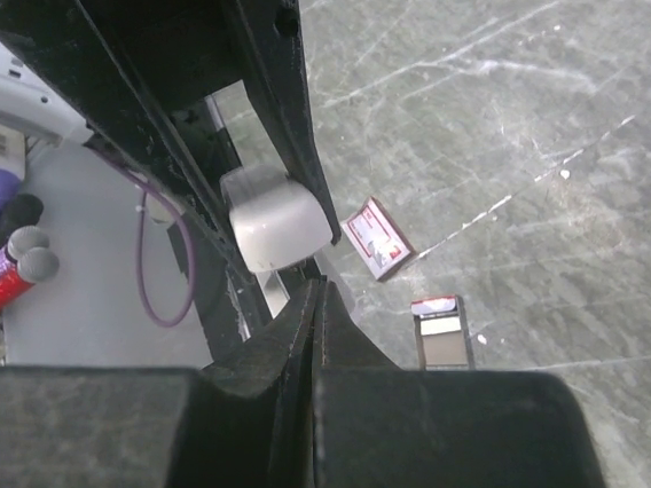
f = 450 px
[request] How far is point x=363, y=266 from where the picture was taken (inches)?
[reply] 16.3 inches
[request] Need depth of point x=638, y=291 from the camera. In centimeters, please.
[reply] 30.1 centimeters
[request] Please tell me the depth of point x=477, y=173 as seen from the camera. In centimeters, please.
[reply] 37.6 centimeters
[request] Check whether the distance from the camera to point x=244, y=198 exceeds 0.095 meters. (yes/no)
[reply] Yes
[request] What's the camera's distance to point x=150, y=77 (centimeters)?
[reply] 15.9 centimeters
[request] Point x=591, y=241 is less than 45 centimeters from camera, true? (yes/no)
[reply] Yes
